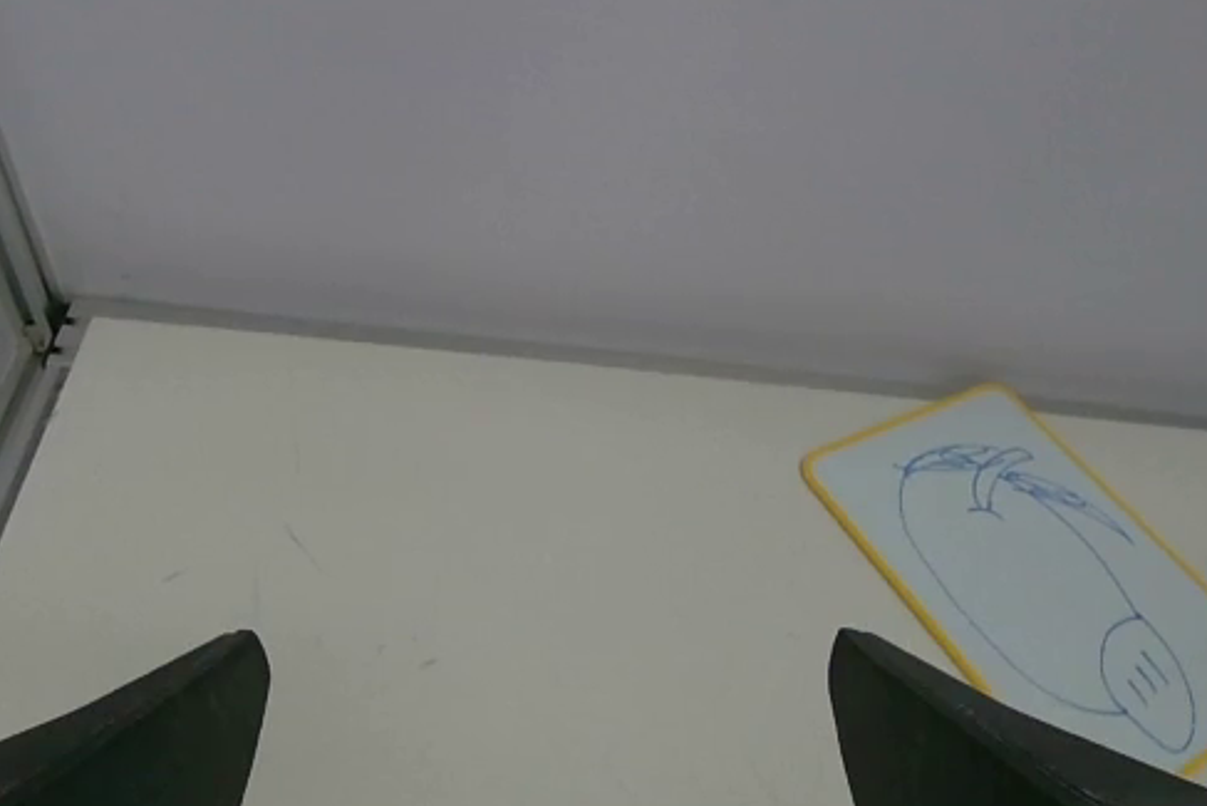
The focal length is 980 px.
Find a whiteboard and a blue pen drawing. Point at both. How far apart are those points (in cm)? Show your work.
Whiteboard: at (1071, 613), depth ≈ 64.1 cm
Blue pen drawing: at (1009, 539), depth ≈ 67.1 cm
Difference across the image ≈ 5.6 cm
Depth difference = 67.1 − 64.1 = 3.0 cm
Straight-line distance = √(difference across the image² + depth difference²) = √(5.6² + 3.0²) = 6.4 cm
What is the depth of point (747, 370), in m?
0.745
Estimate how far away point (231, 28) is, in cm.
54.9
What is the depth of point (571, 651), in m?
0.579
